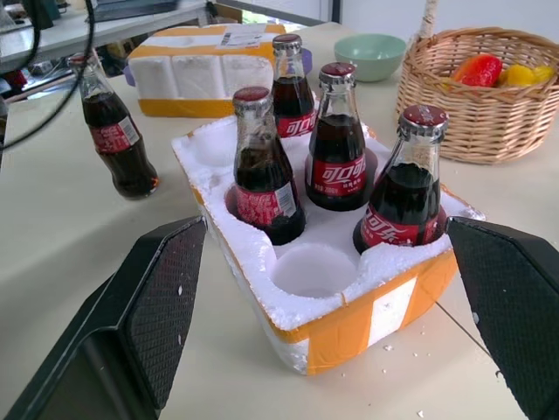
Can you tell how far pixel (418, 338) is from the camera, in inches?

Looks like 11.4 inches.

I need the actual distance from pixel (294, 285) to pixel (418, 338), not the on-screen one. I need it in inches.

It comes to 4.9 inches.

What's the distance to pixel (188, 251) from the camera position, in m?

About 0.087 metres.

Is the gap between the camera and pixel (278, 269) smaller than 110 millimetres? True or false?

False.

